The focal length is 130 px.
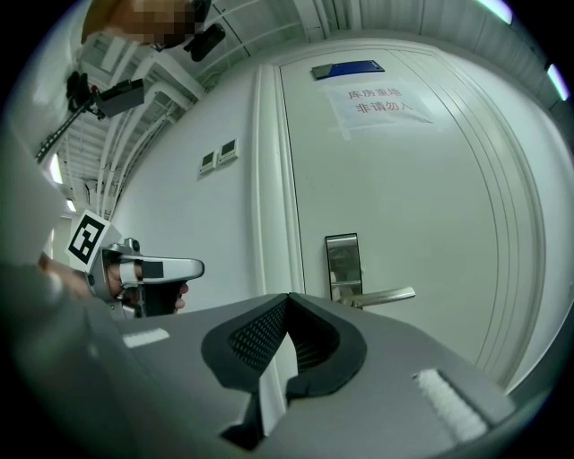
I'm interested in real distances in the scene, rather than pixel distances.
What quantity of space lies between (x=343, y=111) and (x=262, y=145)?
251mm

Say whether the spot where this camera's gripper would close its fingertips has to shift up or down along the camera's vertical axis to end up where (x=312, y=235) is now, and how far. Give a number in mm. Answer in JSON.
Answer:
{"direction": "up", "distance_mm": 36}

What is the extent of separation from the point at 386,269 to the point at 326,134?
1.156ft

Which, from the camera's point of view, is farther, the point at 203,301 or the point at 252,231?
the point at 203,301

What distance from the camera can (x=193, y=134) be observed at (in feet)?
1.81

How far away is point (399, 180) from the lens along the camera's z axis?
239 millimetres

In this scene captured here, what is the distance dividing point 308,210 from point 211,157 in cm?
43.9

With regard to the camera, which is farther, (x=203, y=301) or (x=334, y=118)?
(x=203, y=301)

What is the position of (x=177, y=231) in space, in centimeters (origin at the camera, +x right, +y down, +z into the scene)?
(-48.1, 1.8, 49.1)

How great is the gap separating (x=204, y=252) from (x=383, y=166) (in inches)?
22.27

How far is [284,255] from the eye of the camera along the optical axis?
0.31 m

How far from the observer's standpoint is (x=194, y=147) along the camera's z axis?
0.52 metres

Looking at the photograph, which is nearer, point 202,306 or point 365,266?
point 365,266

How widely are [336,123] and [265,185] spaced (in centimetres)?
25.9

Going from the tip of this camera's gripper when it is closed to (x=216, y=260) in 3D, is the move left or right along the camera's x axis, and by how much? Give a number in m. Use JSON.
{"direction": "left", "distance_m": 0.217}

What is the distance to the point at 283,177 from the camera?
33.2cm

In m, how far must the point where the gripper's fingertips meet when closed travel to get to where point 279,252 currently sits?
0.20

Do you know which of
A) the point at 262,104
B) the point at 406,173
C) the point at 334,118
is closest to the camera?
the point at 406,173

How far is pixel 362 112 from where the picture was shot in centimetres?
27.6

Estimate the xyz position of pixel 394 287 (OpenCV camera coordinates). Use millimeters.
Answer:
(219, 124, 225)

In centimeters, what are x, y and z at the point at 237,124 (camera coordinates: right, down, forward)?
(-19.6, -39.8, 42.9)

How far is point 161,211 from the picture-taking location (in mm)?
573

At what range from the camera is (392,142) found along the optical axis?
246 mm

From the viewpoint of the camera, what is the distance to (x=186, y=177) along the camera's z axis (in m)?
0.51

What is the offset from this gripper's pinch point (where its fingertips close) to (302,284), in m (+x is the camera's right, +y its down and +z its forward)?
(0.040, 0.076, 0.185)

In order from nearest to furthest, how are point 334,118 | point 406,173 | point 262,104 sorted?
point 406,173
point 334,118
point 262,104

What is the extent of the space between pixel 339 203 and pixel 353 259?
0.401ft
